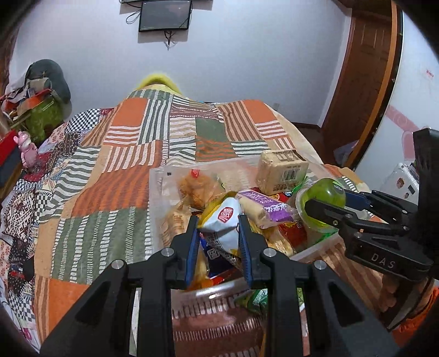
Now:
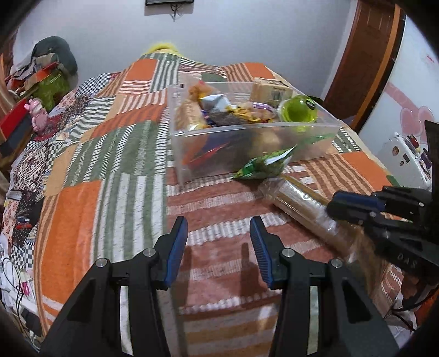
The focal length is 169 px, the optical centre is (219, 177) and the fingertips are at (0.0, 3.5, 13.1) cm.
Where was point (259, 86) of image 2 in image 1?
[269, 166]
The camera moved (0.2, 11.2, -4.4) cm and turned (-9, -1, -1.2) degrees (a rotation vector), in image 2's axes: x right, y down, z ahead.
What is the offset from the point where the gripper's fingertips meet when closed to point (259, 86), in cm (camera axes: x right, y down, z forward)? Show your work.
Match in image 1: (269, 166)
Lens distortion: too large to triangulate
Estimated depth ~ 25.4 cm
Right of the camera ~ 6.9 cm
Down from the camera ~ -15.7 cm
From the fingertips = (right, down, depth) - fingertips = (6.9, -15.7, 25.4) - (0.0, 3.5, 13.1) = (6.9, -19.2, 12.3) cm
Between the fingers? no
